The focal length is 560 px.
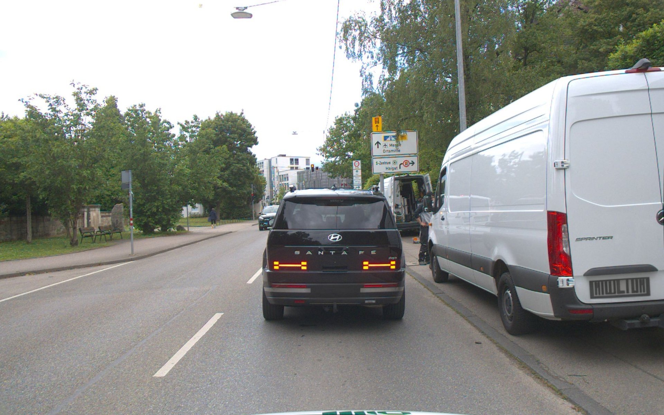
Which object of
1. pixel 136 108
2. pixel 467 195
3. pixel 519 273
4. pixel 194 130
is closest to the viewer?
pixel 519 273

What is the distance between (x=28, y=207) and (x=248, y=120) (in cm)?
3550

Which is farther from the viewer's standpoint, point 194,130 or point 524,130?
point 194,130

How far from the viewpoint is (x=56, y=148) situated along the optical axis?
863 inches

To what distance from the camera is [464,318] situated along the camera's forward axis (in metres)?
7.58

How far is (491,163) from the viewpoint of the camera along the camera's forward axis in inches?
282

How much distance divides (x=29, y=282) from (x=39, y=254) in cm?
746

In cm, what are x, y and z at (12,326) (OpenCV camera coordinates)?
(-459, 165, 788)

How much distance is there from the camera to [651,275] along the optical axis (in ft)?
16.5

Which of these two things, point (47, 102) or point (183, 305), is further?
point (47, 102)

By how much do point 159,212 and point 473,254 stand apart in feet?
94.3

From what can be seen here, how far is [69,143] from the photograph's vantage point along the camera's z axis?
23170mm

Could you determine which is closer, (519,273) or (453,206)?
(519,273)

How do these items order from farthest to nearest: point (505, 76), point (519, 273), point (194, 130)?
1. point (194, 130)
2. point (505, 76)
3. point (519, 273)

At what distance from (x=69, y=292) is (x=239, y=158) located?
159 feet

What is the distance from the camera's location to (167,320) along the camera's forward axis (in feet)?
24.9

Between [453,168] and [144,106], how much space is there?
26.5m

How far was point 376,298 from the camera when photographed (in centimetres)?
661

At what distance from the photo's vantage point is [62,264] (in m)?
17.3

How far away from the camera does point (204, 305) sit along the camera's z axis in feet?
28.4

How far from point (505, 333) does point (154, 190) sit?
29.5 metres

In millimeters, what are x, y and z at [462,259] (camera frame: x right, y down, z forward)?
(1940, 817, 8666)

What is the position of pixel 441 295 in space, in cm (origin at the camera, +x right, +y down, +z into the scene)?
(175, 147, 940)
